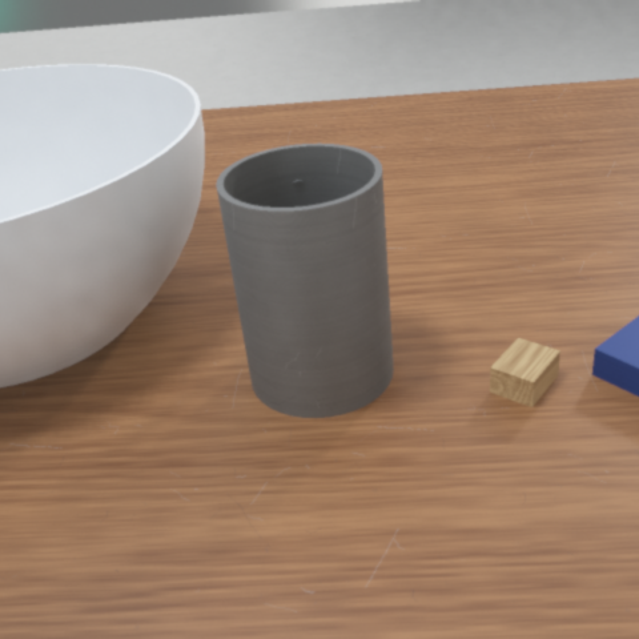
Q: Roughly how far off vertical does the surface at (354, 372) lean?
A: Approx. 0 deg.
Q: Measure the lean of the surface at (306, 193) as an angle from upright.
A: Approx. 0 deg.
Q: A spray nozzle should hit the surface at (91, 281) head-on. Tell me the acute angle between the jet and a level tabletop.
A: Approx. 17 deg.
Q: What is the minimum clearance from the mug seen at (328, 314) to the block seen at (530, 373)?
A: Approx. 4.8 centimeters.
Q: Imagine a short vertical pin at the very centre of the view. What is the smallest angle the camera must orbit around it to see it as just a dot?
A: Approx. 57 deg.
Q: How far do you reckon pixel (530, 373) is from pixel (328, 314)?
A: Approx. 9.8 centimeters.
